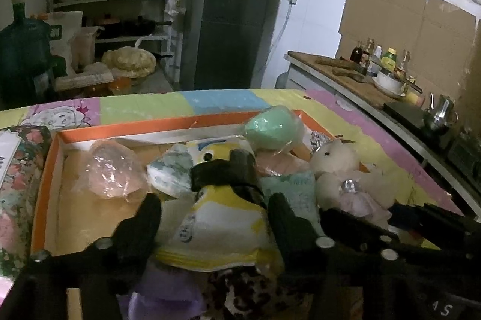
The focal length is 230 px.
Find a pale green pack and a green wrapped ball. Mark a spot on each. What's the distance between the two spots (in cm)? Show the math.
Pale green pack: at (294, 191), depth ≈ 14.7 cm
Green wrapped ball: at (271, 127), depth ≈ 20.3 cm
Offset in the image plane ≈ 4.5 cm
Depth offset = 20.3 − 14.7 = 5.6 cm
Total distance = √(offset in the image plane² + depth offset²) = √(4.5² + 5.6²) = 7.2 cm
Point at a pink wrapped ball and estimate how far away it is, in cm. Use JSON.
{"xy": [110, 172], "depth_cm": 15.2}
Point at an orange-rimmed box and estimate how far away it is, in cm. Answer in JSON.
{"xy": [47, 194], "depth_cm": 13.6}
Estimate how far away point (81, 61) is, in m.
1.072
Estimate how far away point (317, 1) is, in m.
1.366
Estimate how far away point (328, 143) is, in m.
0.179
